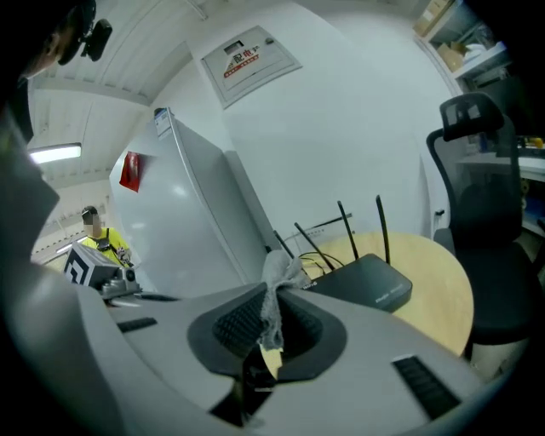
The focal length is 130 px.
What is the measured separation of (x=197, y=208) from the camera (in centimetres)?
38.0

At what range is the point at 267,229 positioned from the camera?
3.002 ft

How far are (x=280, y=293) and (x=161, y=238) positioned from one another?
53.9 centimetres

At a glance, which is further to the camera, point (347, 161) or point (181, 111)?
point (181, 111)

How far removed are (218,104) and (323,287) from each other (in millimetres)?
995

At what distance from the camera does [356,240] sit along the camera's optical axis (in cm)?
49.0

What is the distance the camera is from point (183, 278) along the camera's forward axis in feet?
1.444

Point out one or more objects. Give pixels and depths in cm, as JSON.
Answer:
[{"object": "cloth", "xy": [272, 294], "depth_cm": 9.7}]

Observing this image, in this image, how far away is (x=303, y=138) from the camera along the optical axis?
0.545m

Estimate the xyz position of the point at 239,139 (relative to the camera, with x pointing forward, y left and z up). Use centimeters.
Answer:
(60.9, 17.1, 40.9)

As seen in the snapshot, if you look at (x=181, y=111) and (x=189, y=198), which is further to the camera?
(x=181, y=111)

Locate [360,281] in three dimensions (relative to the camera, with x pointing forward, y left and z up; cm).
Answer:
(25.9, -21.7, -15.9)

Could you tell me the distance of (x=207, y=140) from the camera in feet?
2.091

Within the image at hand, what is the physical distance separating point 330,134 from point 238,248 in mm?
662

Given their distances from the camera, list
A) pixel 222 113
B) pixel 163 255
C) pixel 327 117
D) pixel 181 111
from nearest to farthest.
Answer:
pixel 163 255 → pixel 327 117 → pixel 222 113 → pixel 181 111

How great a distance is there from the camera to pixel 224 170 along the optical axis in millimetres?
733

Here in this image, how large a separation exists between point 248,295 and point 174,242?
0.473 meters

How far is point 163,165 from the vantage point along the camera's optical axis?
1.167ft
